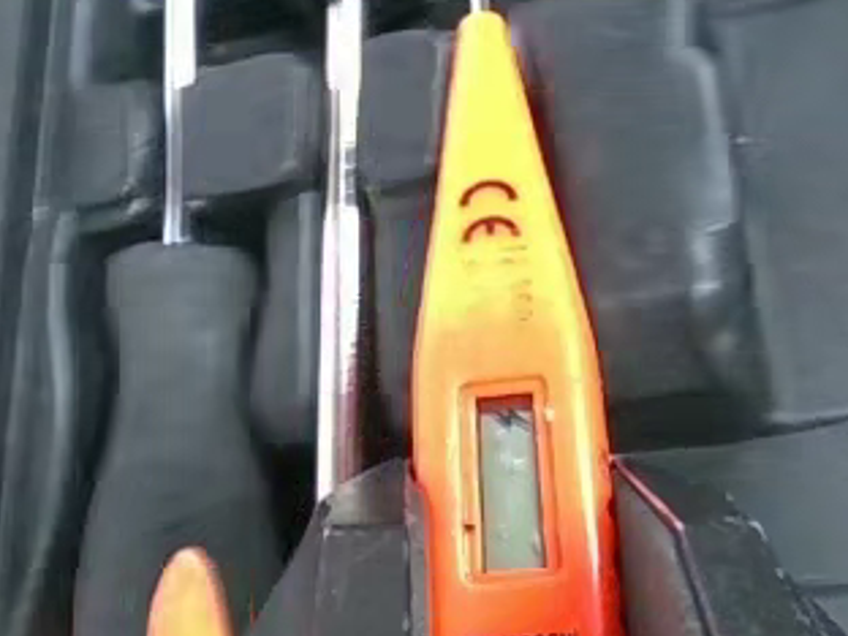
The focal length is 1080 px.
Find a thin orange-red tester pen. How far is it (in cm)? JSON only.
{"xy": [493, 517], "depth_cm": 9.1}
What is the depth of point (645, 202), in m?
0.107
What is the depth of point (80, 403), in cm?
12.3
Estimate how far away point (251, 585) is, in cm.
11.1
